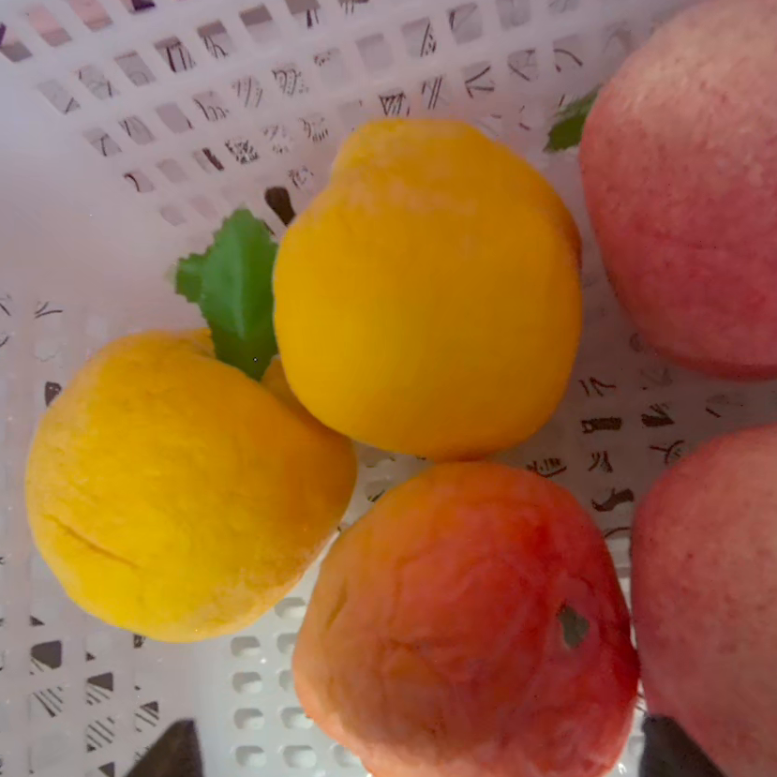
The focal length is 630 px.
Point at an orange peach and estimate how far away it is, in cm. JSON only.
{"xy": [468, 673], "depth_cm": 10.7}
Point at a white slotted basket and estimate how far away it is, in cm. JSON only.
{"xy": [6, 130], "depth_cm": 15.0}
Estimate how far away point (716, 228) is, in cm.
11.2
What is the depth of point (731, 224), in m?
0.110
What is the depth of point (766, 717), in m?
0.100
